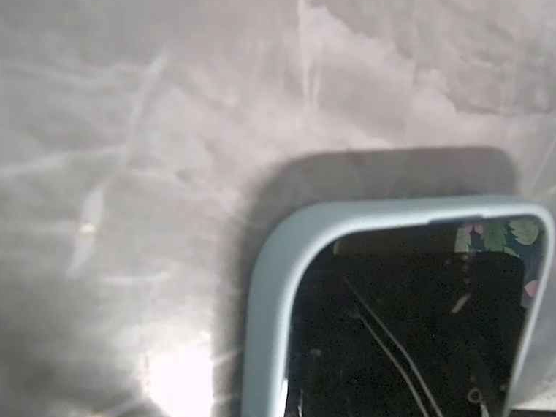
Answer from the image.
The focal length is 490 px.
[INFO] depth to the spot at (248, 312) (centimetres): 8.1
[INFO] viewer distance to the pale blue phone case located at (265, 319) (centimetres): 7.7
[INFO] distance from camera to the spot at (403, 63) (centimetres): 9.0
